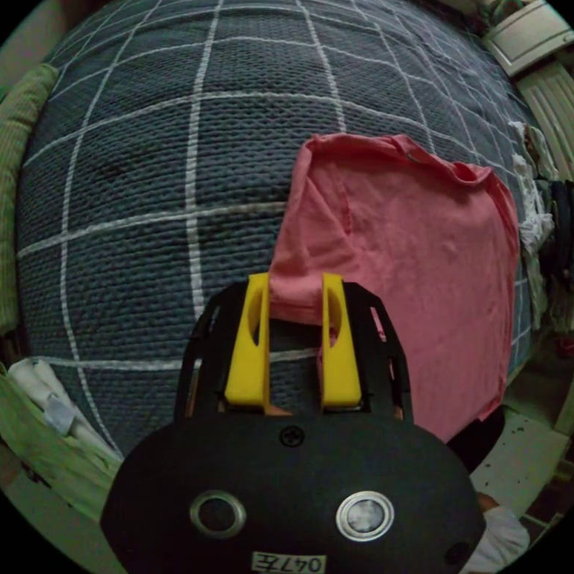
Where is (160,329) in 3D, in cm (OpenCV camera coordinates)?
(-12.2, 4.2, 17.8)

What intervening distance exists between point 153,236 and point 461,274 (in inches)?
15.16

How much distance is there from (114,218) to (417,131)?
41.0cm

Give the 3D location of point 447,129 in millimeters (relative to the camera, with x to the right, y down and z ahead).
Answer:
(289, -281, 235)

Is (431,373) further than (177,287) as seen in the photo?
Yes

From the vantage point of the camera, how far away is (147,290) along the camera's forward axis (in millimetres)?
174

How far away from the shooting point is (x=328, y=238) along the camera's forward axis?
0.195 meters

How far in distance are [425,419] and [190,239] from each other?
0.392 m

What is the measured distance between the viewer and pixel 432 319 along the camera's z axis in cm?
22.6

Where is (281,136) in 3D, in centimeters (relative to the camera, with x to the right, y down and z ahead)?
(-0.7, -15.6, 18.3)

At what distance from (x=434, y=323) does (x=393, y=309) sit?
77 millimetres

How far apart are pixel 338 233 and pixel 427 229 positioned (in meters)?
0.130

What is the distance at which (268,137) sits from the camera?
7.17 inches

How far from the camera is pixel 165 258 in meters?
0.176

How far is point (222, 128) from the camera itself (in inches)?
6.78

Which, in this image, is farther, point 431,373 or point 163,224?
point 431,373

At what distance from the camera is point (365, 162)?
193 millimetres

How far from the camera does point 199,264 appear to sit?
183 millimetres

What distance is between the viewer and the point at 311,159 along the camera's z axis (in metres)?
0.181

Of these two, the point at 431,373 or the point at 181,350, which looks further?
the point at 431,373

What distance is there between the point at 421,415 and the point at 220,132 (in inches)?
17.48
